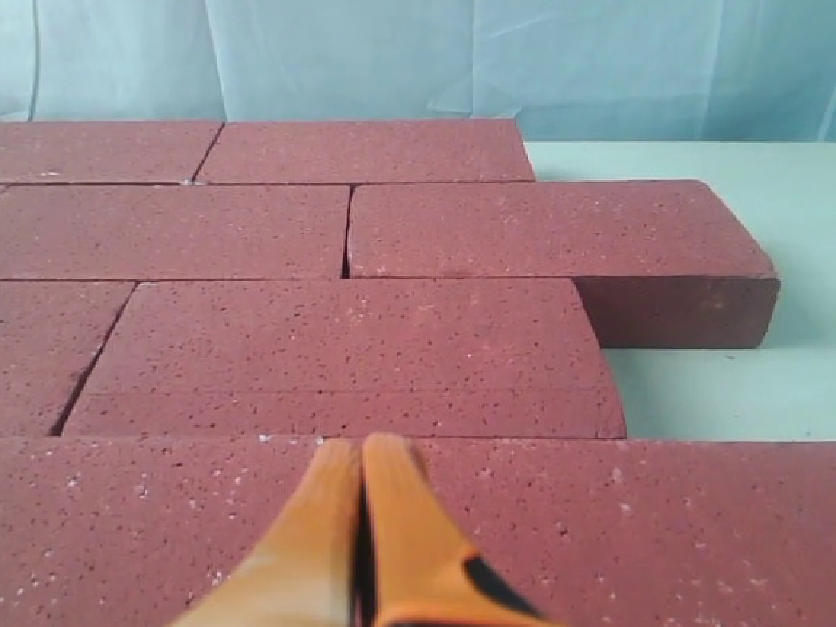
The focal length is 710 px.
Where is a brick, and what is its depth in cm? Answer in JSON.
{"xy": [669, 272], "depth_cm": 38.9}
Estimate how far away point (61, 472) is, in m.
0.28
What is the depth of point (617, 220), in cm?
43.8
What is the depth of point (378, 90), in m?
0.68
